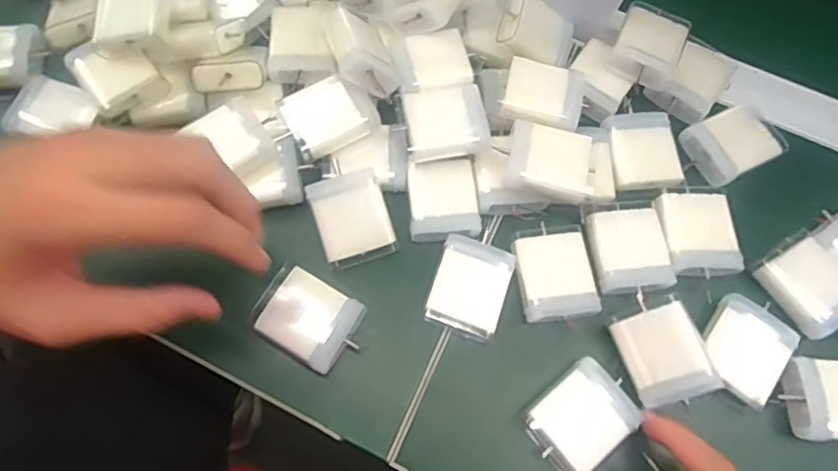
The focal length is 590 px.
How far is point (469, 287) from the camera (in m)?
0.33
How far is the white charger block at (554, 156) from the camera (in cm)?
35.5
